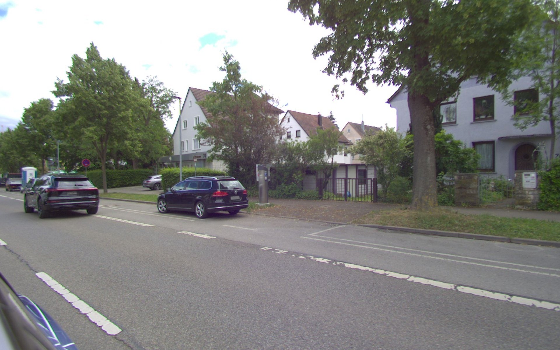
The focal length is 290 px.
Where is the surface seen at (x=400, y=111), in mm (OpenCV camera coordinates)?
(8706, -4247, 20397)

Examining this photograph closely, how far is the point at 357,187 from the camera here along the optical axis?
18.9m

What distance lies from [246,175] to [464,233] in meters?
14.7

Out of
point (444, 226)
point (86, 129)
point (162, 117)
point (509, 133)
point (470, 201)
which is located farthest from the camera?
point (162, 117)

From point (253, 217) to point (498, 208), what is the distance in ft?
28.1

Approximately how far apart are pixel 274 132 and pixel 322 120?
117ft

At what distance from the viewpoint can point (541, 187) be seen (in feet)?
31.2

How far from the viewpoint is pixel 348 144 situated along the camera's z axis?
1309 cm

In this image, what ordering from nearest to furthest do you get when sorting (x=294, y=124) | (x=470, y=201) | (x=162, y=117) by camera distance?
(x=470, y=201)
(x=162, y=117)
(x=294, y=124)

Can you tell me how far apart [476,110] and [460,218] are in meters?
12.7

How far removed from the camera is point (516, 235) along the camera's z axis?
6.67 metres

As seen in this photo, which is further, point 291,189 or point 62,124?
point 62,124

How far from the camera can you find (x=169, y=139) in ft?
141

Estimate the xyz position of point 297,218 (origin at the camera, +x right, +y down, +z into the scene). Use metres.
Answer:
(0.77, 1.54, 10.34)

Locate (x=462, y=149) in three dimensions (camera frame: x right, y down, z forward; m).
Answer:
(7.91, -1.02, 12.32)

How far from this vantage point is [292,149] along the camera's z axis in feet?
56.1

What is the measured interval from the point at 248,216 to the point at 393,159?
6.72 metres

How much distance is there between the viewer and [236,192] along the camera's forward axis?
10569 mm

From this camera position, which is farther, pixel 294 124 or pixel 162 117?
pixel 294 124

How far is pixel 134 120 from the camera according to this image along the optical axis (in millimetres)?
24145

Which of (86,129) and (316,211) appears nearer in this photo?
(316,211)

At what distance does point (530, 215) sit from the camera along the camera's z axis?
8.67m

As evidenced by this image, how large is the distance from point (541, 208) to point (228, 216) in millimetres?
10644
